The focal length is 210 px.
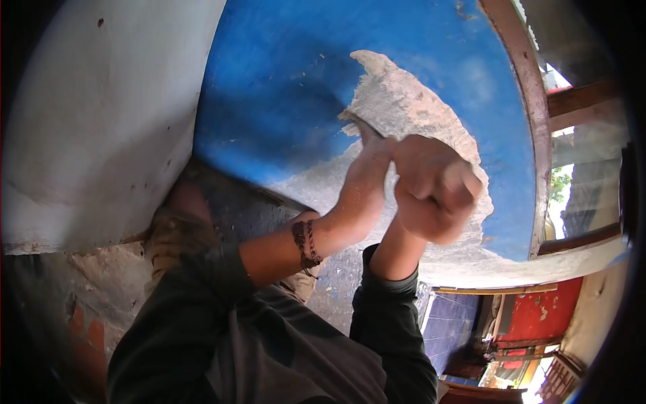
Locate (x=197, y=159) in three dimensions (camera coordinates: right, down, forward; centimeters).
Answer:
(-42.8, -12.5, 63.7)

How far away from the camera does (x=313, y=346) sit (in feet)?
0.664

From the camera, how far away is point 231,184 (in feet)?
2.328

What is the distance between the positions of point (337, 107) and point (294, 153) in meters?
0.167

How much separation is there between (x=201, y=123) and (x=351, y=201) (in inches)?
16.88

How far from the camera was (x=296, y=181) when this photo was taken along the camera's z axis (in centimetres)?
54.4

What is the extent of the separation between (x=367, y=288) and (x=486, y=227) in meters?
0.397

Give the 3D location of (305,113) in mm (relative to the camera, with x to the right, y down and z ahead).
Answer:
(-21, -133, 321)

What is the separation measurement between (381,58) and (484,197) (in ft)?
1.140

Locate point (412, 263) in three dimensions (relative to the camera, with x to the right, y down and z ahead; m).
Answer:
(0.125, 0.091, 0.245)

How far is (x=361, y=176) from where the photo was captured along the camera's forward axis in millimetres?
198

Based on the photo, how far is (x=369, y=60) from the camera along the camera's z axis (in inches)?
8.13

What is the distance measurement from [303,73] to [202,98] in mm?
238

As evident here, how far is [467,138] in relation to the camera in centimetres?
24.3

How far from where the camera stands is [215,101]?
34.1 cm

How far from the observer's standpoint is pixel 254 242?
0.733 feet

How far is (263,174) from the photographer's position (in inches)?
22.61
